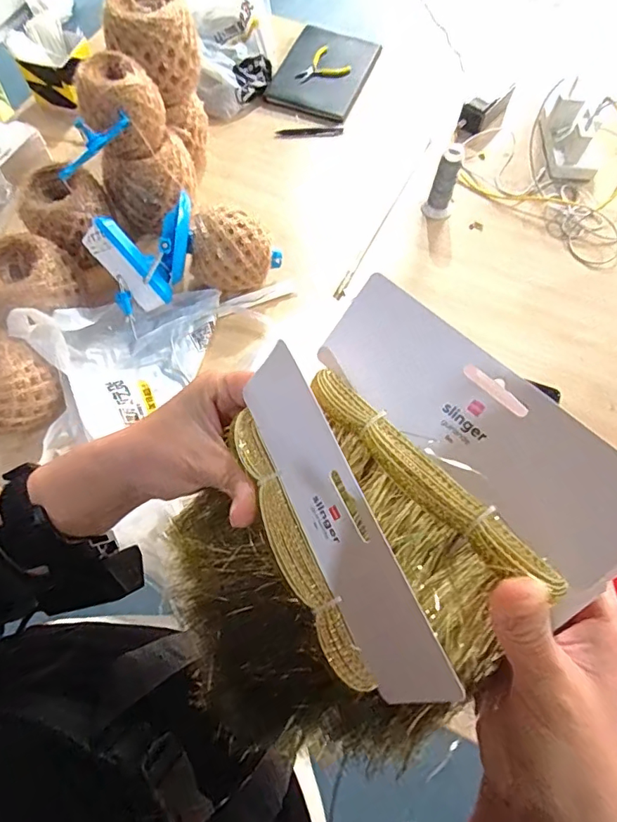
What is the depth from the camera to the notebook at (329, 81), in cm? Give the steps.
Edges: (341, 34), (301, 114)
True span across the view ~ 19.3 cm
Apparent span = sqrt((341 - 301)**2 + (114 - 34)**2) = 89 px
Focal length ~ 500 px
Distance = focal length * true span / apparent span = 500 * 19.3 / 89 = 108.4 cm
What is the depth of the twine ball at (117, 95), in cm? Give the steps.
Edges: (86, 59), (157, 151)
True span across the view ~ 18.2 cm
Apparent span = sqrt((157 - 86)**2 + (151 - 59)**2) = 116 px
Distance = focal length * true span / apparent span = 500 * 18.2 / 116 = 78.4 cm
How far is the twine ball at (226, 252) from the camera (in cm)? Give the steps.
Edges: (227, 207), (227, 297)
True span across the view ~ 15.1 cm
Apparent span = 297 - 207 = 90 px
Distance = focal length * true span / apparent span = 500 * 15.1 / 90 = 83.9 cm
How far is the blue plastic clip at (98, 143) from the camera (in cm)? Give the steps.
Edges: (59, 178), (129, 116)
True span across the view ~ 13.9 cm
Apparent span = sqrt((129 - 59)**2 + (178 - 116)**2) = 94 px
Distance = focal length * true span / apparent span = 500 * 13.9 / 94 = 73.9 cm
